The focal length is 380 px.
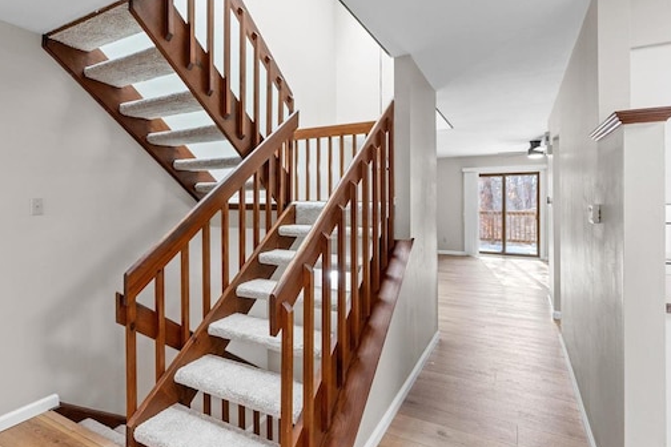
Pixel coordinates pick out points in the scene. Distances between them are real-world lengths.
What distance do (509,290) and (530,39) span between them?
4015 mm

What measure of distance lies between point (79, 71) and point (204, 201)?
120cm

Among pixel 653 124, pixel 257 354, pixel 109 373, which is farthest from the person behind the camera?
pixel 257 354

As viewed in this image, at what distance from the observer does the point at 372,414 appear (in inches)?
82.2

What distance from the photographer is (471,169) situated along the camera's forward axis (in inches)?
335

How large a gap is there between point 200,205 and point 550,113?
404 cm

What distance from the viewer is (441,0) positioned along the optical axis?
6.12ft

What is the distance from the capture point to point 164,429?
1734mm

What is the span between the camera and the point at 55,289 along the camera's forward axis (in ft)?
7.08

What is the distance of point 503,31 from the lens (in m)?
2.23

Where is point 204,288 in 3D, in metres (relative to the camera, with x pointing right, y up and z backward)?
(-0.75, -0.36, -2.14)

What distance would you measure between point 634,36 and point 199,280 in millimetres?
3161

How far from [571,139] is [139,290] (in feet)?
9.17

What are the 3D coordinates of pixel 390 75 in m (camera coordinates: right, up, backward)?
(0.63, 1.73, -4.34)

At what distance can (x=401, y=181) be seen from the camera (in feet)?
8.76

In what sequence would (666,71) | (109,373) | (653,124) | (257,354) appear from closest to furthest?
(653,124) < (666,71) < (109,373) < (257,354)

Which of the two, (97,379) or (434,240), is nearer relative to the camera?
(97,379)

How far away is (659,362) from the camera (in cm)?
143

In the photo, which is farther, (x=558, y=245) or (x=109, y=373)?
(x=558, y=245)

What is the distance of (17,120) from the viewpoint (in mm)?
1942

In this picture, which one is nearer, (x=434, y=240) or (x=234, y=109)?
(x=234, y=109)

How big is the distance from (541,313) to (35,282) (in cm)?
476

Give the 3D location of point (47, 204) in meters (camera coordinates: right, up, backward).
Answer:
(-1.66, 0.11, -2.10)
